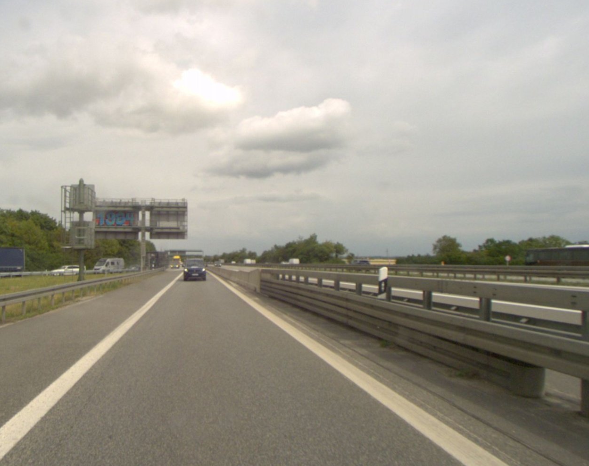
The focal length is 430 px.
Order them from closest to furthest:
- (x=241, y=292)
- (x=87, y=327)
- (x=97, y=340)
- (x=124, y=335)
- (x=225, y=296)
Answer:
(x=97, y=340), (x=124, y=335), (x=87, y=327), (x=225, y=296), (x=241, y=292)

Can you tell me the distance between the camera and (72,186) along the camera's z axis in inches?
948

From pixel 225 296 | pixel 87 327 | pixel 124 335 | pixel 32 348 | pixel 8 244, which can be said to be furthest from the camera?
pixel 8 244

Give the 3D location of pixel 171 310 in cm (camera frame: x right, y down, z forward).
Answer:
(-418, 258, 1377)

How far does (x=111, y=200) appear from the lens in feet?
197

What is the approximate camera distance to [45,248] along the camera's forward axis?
198ft

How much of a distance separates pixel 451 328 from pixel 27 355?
681 centimetres

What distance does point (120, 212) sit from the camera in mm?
61066

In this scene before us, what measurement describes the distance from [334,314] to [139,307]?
799 cm

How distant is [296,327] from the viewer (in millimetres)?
10600

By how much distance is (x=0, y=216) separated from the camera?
192 ft

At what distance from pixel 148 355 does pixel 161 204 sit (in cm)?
5931

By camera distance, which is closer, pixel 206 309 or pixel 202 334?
pixel 202 334

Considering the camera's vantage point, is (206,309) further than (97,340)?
Yes

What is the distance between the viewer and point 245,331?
9.85m

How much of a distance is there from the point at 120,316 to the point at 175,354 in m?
5.91

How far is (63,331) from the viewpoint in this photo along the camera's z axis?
927cm

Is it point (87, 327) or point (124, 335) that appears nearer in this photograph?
point (124, 335)

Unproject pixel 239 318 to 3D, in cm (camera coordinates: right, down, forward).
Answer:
(-164, 241, 1200)

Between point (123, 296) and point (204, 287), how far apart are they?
6782mm

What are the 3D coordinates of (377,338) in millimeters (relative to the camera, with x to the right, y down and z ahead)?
(1385, 1922, 8267)

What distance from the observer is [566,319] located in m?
4.57

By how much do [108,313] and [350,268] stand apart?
3931 cm
